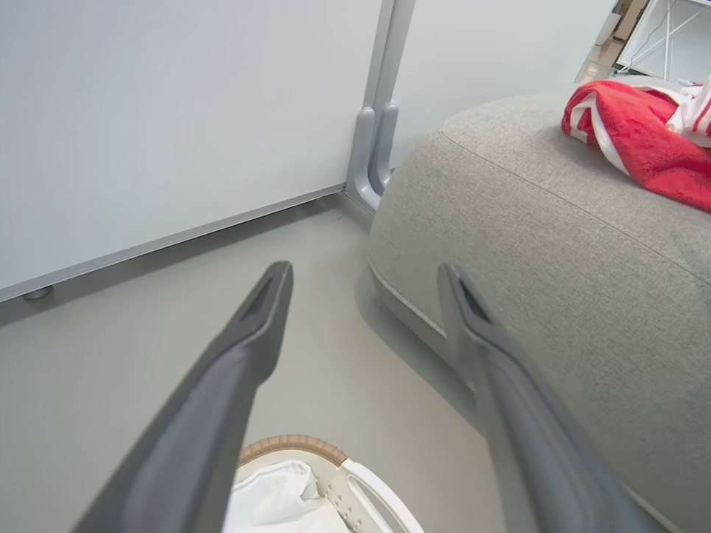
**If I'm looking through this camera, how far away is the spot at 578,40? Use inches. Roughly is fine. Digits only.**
42

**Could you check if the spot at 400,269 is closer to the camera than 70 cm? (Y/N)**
Y.

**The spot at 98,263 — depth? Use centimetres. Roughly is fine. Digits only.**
50

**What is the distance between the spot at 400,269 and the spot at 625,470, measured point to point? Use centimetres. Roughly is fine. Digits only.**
31

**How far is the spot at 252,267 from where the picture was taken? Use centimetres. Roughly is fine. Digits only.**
64

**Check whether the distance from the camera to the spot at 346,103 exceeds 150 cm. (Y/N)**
N.

